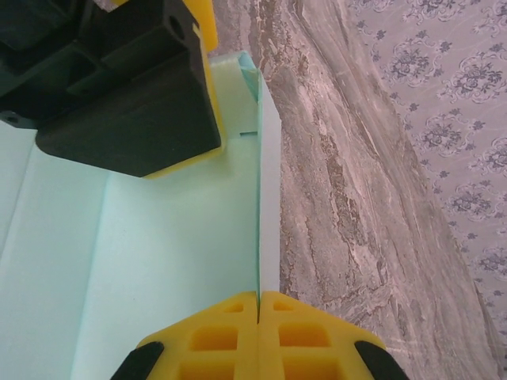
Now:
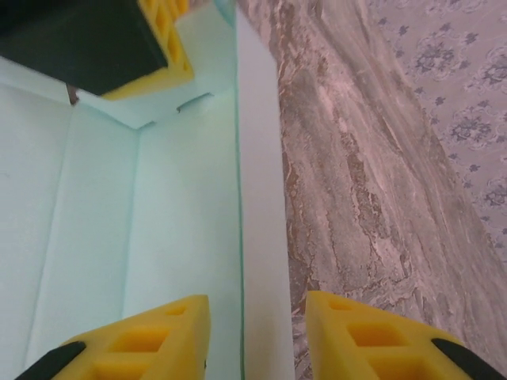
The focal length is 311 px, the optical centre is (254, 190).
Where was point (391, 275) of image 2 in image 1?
[369, 283]
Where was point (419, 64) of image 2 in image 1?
[395, 69]
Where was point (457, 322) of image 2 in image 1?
[428, 328]
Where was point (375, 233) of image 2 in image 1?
[354, 240]
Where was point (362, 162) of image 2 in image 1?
[341, 167]
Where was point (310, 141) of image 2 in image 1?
[290, 143]
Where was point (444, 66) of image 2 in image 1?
[418, 72]
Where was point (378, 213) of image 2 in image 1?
[356, 219]
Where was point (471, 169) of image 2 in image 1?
[441, 175]
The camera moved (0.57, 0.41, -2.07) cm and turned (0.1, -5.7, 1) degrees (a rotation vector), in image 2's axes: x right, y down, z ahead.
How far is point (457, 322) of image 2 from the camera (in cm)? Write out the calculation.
In image 1: (428, 328)
Lens distortion: small
Without the rotation = (428, 328) rotated by (-0.1, 5.7, -1) degrees = (474, 334)
Parallax in x = 474 - 457 = 17 px
Pixels from centre = 474 - 254 = 220 px
Depth = (focal length · move right - pixels from centre · move ahead) / parallax = (311 · 0.57 - 220 · (-2.07)) / 17 = (177.27 - (-455.4)) / 17 = 632.67 / 17 = 37.2 cm
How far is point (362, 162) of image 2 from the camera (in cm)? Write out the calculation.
In image 1: (341, 167)
Lens distortion: small
Without the rotation = (341, 167) rotated by (-0.1, 5.7, -1) degrees = (375, 165)
Parallax in x = 375 - 362 = 13 px
Pixels from centre = 375 - 254 = 121 px
Depth = (focal length · move right - pixels from centre · move ahead) / parallax = (311 · 0.57 - 121 · (-2.07)) / 13 = (177.27 - (-250.47)) / 13 = 427.74 / 13 = 32.9 cm
